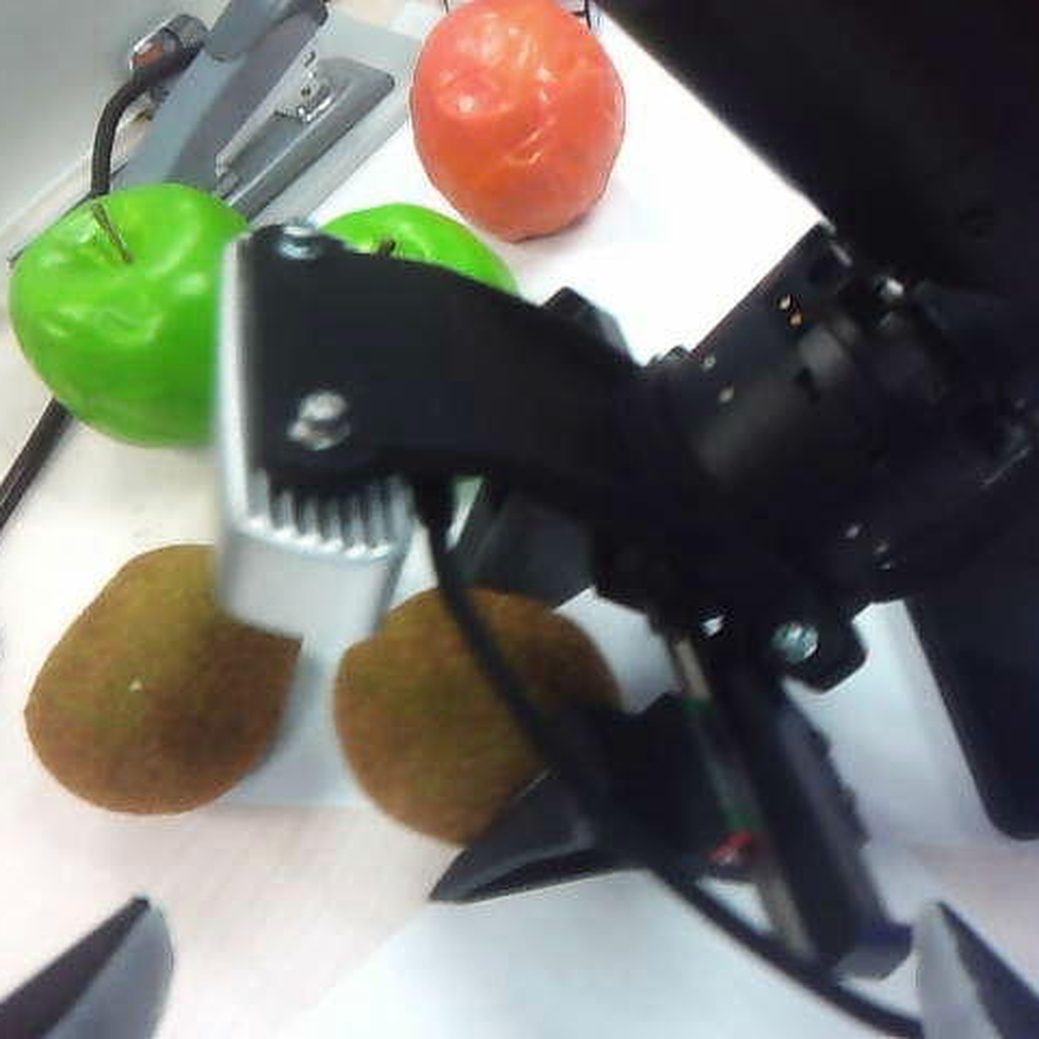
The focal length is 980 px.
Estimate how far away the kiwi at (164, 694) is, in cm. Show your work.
Real size ≈ 5.7 cm
Endpoints: (83, 613), (243, 774)
Size in pixels = √((243 - 83)² + (774 - 613)²) = 227 px
Distance from the camera = focal length · real size / size in pixels = 980 · 5.7 / 227 = 24.6 cm
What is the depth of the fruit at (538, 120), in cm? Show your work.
Real size ≈ 7.0 cm
Endpoints: (412, 120), (622, 120)
Size in pixels = 622 - 412 = 210 px
Distance from the camera = focal length · real size / size in pixels = 980 · 7.0 / 210 = 32.7 cm
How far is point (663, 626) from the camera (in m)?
0.178
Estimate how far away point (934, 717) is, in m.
0.267
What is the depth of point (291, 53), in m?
0.375
